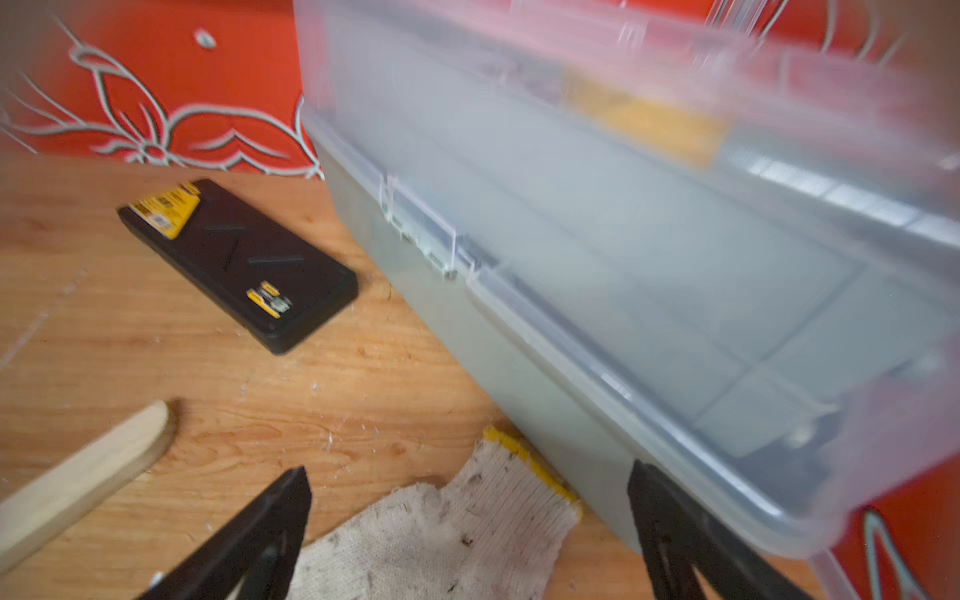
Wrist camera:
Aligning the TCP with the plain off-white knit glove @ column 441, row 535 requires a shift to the left.
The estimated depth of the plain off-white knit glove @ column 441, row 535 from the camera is 19.3 centimeters.
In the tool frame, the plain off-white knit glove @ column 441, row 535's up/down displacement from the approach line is 11.5 centimeters down.
